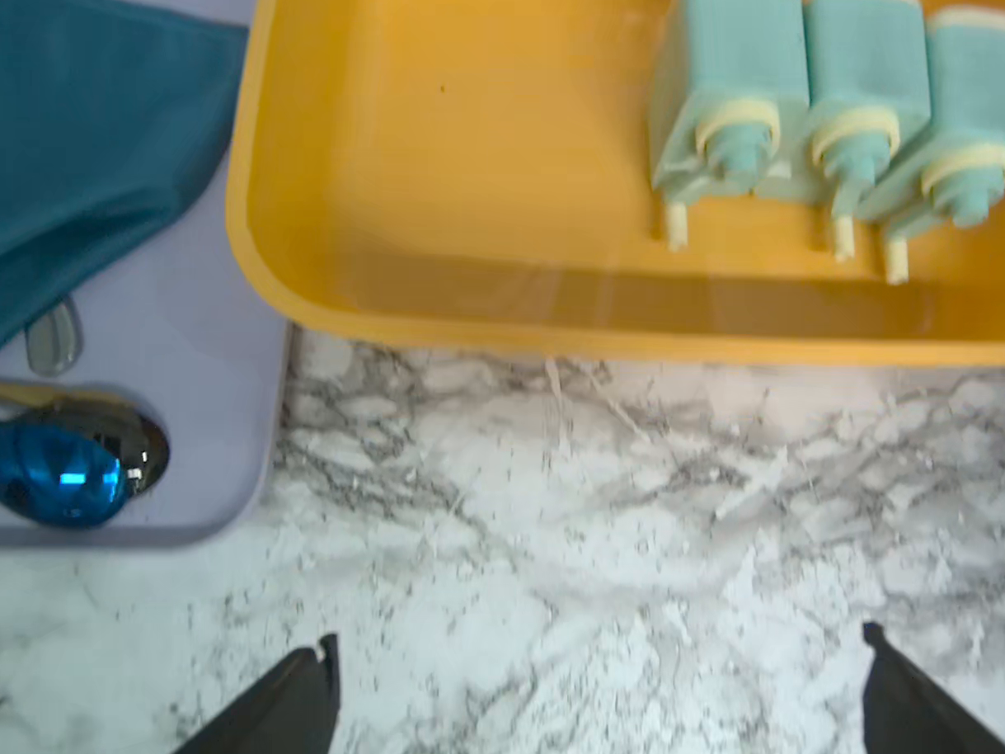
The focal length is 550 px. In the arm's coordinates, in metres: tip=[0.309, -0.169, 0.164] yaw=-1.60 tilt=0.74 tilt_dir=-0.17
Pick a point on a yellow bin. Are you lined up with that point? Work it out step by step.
Yellow bin: at (443, 209)
Where the gripper would land if lowered straight down: (540, 580)
Offset right in the picture: about -0.051 m
Offset up in the picture: about 0.166 m
Picture right, in the arm's axes = (cos(yaw), sin(yaw)) = (cos(-1.60), sin(-1.60)) = (-0.029, -1.000)
Picture up, in the arm's axes = (-sin(yaw), cos(yaw)) = (1.000, -0.029)
Move = offset right * picture right + offset up * picture up = -0.051 * (-0.029, -1.000) + 0.166 * (1.000, -0.029) = (0.167, 0.046) m
New position = tip + move = (0.309, -0.169) + (0.167, 0.046) = (0.476, -0.123) m
Distance to move = sqrt(0.167^2 + 0.046^2) = 0.173 m
Lined up (within 0.02 m)? 0.173 >= 0.02, so no
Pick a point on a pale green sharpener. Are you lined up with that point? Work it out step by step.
Pale green sharpener: at (729, 89)
Where the gripper would land if lowered straight down: (540, 580)
Offset right in the picture: about 0.068 m
Offset up in the picture: about 0.177 m
Picture right, in the arm's axes = (cos(yaw), sin(yaw)) = (cos(-1.60), sin(-1.60)) = (-0.029, -1.000)
Picture up, in the arm's axes = (-sin(yaw), cos(yaw)) = (1.000, -0.029)
Move = offset right * picture right + offset up * picture up = 0.068 * (-0.029, -1.000) + 0.177 * (1.000, -0.029) = (0.175, -0.073) m
New position = tip + move = (0.309, -0.169) + (0.175, -0.073) = (0.484, -0.242) m
Distance to move = sqrt(0.175^2 + (-0.073)^2) = 0.190 m
Lined up (within 0.02 m)? 0.190 >= 0.02, so no
